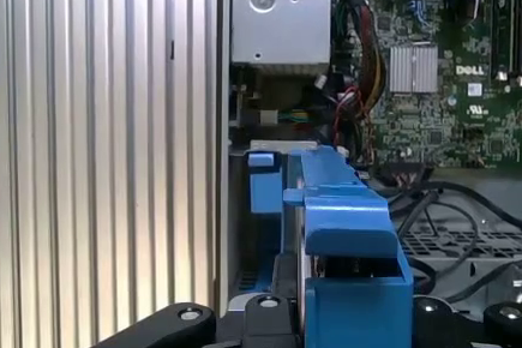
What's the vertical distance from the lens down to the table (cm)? It's 47.4 centimeters up.
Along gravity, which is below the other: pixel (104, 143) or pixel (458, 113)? It's pixel (104, 143).
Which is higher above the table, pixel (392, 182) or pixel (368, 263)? Pixel (368, 263) is higher.
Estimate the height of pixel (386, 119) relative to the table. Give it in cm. It's 2.6 centimeters up.
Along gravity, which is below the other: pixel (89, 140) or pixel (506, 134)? Pixel (89, 140) is lower.
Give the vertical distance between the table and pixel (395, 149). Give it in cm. Its height is 2.5 centimeters.
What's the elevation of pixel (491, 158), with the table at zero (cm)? It's 2.5 centimeters up.
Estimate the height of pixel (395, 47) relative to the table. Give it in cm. Its height is 3.1 centimeters.
